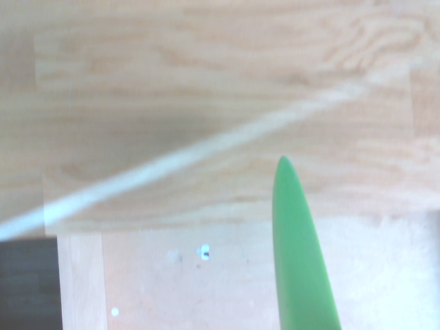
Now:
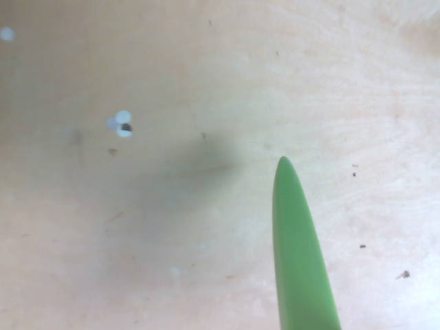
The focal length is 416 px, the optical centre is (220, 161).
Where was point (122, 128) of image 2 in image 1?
[204, 254]
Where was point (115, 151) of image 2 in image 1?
[200, 266]
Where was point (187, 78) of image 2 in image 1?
[240, 229]
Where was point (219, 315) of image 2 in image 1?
out of view
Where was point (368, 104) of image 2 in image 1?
[337, 249]
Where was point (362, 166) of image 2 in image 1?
[332, 283]
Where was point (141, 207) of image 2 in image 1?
[212, 298]
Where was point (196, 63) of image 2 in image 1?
[245, 221]
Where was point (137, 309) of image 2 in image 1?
out of view
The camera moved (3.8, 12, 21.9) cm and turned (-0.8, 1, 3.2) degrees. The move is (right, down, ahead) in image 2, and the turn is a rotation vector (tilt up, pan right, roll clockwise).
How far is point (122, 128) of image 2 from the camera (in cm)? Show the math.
Match in image 1: (204, 254)
Lens distortion: small
Without the rotation = (204, 254) rotated by (0.8, -1, -3.2) degrees = (202, 249)
Disparity in y = 249 - 128 = 121 px
Pixels from centre = 249 - 161 = 88 px
Depth = (focal length × move down - pixels from centre × move ahead) / disparity = (416 × 12 - 88 × 21.9) / 121 = (4992 - 1927.2) / 121 = 3064.8 / 121 = 25.3 cm
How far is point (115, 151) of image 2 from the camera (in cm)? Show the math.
Match in image 1: (200, 266)
Lens distortion: small
Without the rotation = (200, 266) rotated by (0.8, -1, -3.2) degrees = (199, 261)
Disparity in y = 261 - 151 = 110 px
Pixels from centre = 261 - 161 = 100 px
Depth = (focal length × move down - pixels from centre × move ahead) / disparity = (416 × 12 - 100 × 21.9) / 110 = (4992 - 2190) / 110 = 2802 / 110 = 25.5 cm
